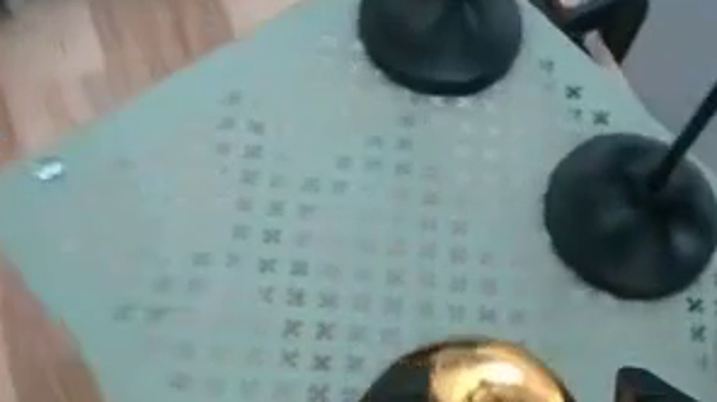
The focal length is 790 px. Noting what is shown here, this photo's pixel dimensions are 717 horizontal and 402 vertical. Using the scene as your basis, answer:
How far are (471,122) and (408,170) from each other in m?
0.04

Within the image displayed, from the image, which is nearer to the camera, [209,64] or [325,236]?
[325,236]

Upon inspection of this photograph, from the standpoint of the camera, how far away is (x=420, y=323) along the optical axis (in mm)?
276

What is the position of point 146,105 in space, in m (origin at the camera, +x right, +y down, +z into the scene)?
(-0.079, -0.036, 0.313)

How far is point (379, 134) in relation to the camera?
313 millimetres

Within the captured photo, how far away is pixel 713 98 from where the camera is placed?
0.748 ft

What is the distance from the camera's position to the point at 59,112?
494 mm

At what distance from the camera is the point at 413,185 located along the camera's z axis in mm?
303

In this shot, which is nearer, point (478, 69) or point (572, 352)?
point (572, 352)

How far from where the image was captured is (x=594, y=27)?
51.6 cm

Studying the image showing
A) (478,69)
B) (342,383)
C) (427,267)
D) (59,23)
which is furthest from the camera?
(59,23)

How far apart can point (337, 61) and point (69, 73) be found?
24.6 cm

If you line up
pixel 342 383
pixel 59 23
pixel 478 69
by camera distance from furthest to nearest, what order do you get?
pixel 59 23 > pixel 478 69 > pixel 342 383

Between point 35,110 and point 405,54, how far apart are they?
273 mm

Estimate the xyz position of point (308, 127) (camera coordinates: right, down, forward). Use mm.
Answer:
(-18, -28, 312)

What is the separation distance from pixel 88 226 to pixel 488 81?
0.16 metres

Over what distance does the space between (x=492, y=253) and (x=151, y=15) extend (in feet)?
1.09

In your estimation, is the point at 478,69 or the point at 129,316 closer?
the point at 129,316

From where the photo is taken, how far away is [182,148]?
305 millimetres

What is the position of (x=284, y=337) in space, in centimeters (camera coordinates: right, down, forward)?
(-2.5, 4.7, 27.2)

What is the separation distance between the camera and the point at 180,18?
1.747 feet

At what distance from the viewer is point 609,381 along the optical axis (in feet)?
0.88

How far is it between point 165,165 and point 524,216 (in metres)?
0.14
